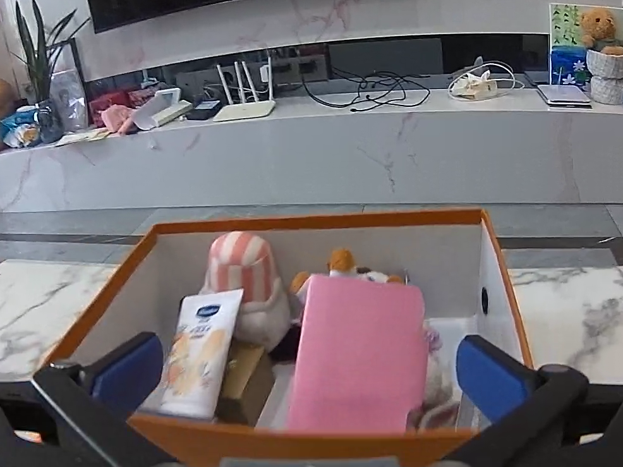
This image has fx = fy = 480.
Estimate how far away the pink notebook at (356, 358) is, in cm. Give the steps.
True size ≈ 7.2 cm
Edge pixels: (298, 351), (426, 368)
Size in the image = √((426 - 298)² + (368 - 351)²) = 129 px
Distance = focal length · true size / size in the image = 480 · 7.2 / 129 = 26.8 cm
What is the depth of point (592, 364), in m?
0.335
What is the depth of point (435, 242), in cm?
37.2
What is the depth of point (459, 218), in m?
0.359
